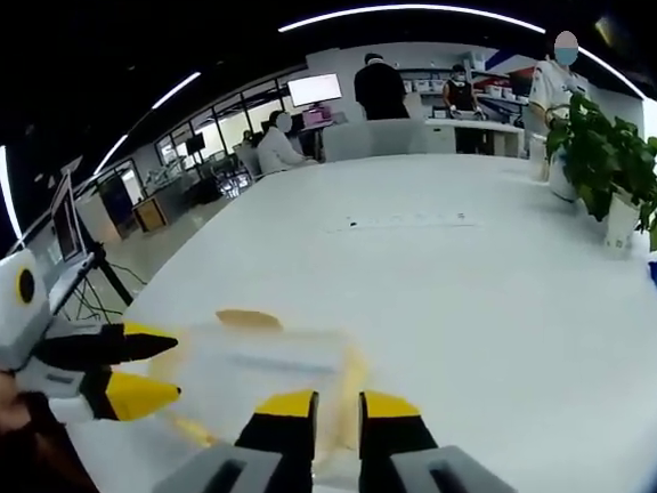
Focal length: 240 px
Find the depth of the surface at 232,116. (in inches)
166.9 in.
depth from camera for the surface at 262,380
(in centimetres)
Looks like 20.8 cm.
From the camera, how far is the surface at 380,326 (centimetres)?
About 23.7 cm from the camera.
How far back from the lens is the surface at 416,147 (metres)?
About 0.874 m.
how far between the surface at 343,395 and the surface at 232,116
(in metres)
Somewhere around 5.404 m.
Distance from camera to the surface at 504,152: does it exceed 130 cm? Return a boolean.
true
